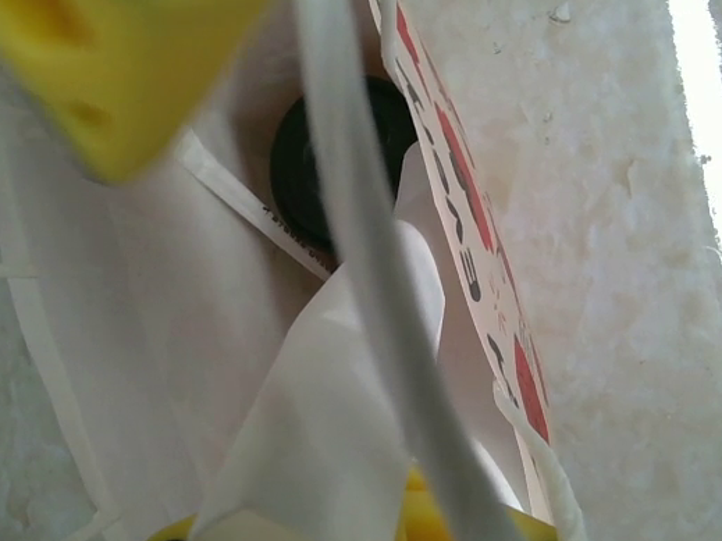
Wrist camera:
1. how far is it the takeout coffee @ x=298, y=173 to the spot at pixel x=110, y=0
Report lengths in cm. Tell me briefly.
Approximately 21.4 centimetres.
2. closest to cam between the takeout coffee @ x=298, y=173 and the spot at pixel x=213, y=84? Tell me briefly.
The nearer one is the spot at pixel x=213, y=84.
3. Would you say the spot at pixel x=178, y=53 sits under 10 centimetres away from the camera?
yes
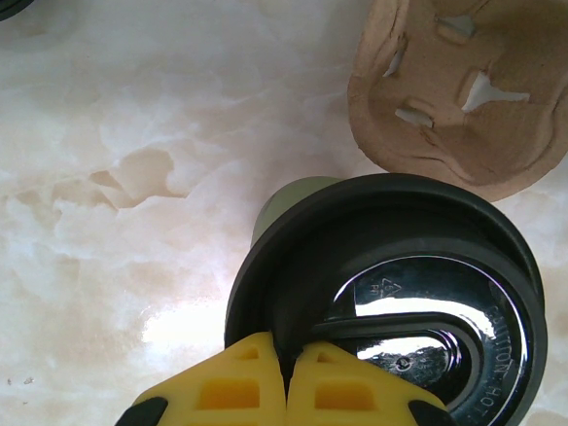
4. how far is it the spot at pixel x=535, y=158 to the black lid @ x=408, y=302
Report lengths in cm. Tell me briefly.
Approximately 12.2 centimetres.
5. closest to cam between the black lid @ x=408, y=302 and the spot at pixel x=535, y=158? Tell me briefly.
The nearer one is the black lid @ x=408, y=302.
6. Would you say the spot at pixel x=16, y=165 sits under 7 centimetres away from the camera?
no
